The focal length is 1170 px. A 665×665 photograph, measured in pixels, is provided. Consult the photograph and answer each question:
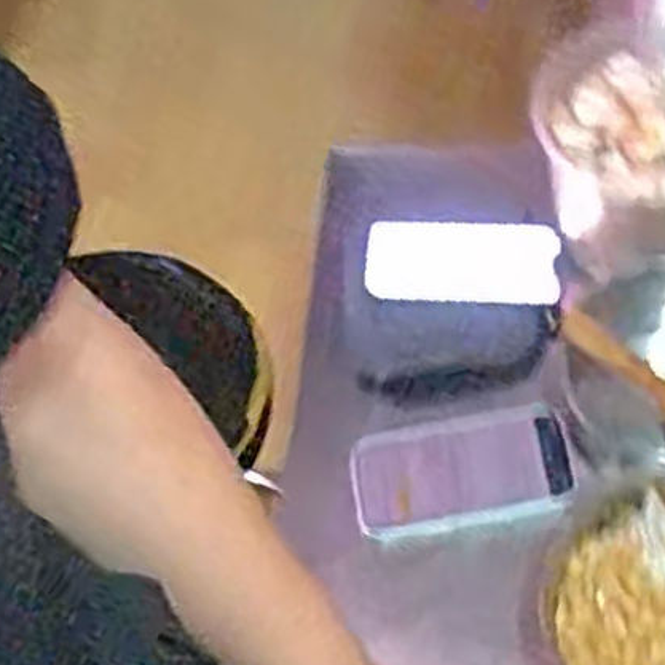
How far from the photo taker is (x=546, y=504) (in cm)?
78.5

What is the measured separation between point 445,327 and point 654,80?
0.24m

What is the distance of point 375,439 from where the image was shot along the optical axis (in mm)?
841

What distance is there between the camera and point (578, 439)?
2.657 ft

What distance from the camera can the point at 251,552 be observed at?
1.766 feet

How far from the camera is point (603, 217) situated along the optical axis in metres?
0.86

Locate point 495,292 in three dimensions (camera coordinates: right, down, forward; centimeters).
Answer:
(12.5, -3.0, 88.7)

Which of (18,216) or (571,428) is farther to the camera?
(571,428)

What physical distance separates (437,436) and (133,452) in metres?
0.35

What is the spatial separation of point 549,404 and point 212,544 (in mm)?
361

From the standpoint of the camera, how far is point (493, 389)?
2.784 feet

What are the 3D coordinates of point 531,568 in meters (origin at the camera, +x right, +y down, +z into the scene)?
(0.136, 0.161, 0.785)

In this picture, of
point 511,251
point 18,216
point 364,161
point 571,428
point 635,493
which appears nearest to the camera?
point 18,216

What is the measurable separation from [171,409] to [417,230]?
17.46 inches

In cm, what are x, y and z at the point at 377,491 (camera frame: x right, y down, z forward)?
(3.2, 11.3, 82.7)

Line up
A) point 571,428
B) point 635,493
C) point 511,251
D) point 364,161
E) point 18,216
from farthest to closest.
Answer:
point 364,161 > point 511,251 > point 571,428 > point 635,493 > point 18,216

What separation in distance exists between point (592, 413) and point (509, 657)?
7.15 inches

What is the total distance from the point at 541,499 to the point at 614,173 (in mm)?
249

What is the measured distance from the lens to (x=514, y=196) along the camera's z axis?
38.37 inches

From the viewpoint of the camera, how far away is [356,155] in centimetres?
100.1

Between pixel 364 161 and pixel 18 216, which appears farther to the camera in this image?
pixel 364 161

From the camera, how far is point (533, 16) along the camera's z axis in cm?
109.9

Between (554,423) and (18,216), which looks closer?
(18,216)
